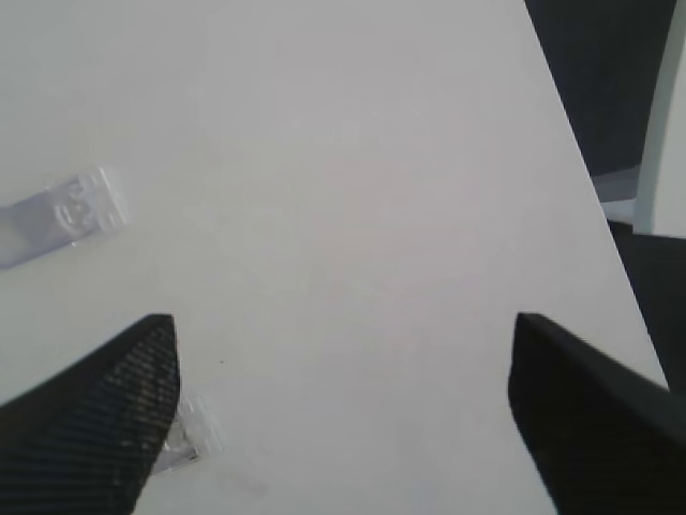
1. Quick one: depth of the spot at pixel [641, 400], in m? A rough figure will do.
0.08 meters, roughly.
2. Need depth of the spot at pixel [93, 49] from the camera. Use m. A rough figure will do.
0.31 meters, roughly.
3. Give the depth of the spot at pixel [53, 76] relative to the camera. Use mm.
Roughly 306 millimeters from the viewpoint.
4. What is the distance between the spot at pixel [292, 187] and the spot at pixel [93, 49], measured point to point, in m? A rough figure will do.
Close to 0.14 meters.
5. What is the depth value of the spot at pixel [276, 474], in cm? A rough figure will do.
That's 32 centimeters.
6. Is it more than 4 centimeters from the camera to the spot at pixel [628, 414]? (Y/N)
Y.
